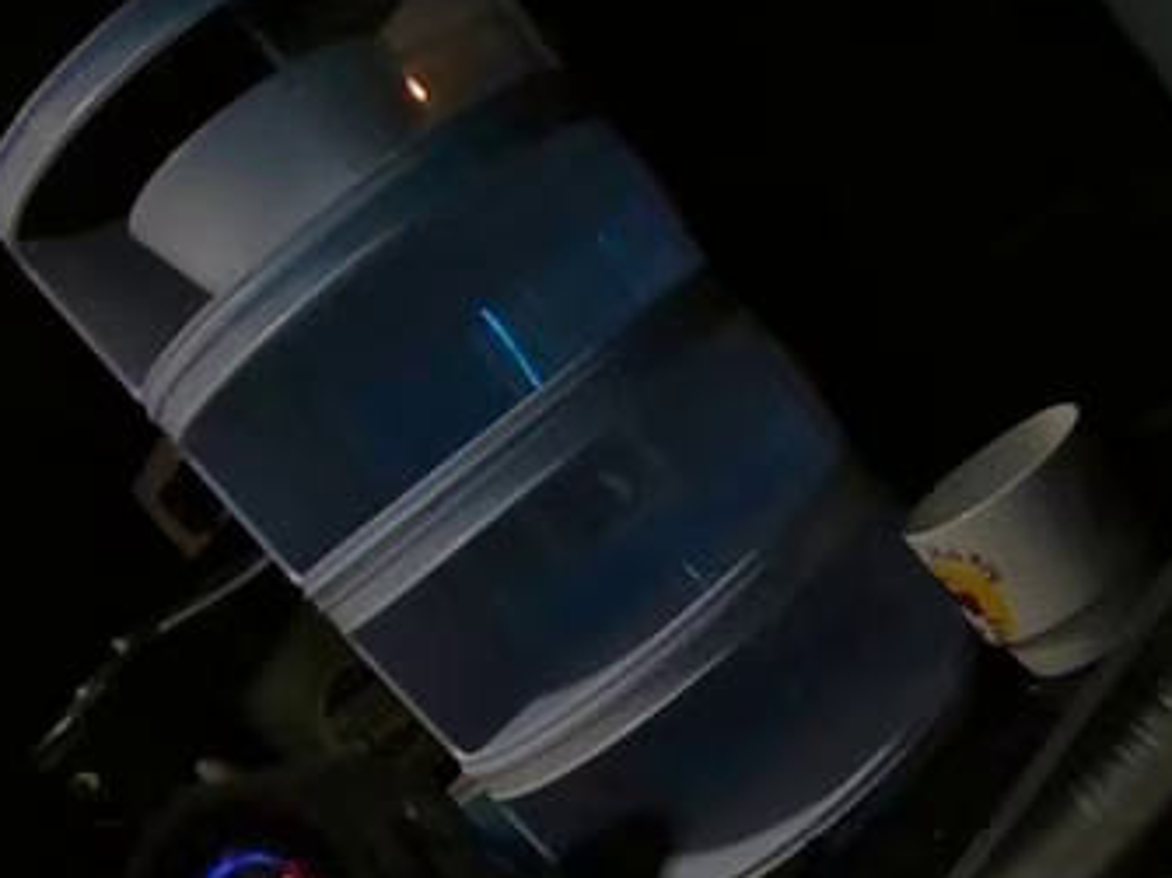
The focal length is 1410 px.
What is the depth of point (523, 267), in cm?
56.4
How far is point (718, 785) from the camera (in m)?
0.60
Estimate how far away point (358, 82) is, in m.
0.54
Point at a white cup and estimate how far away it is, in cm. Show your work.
Location: (1026, 529)
Edge pixels: (964, 610), (1118, 495)
Size in the image = sqrt((1118 - 964)**2 + (610 - 495)**2) = 192 px
Real size ~ 7.6 cm
Distance from the camera = focal length * real size / size in the image = 1410 * 7.6 / 192 = 55.8 cm
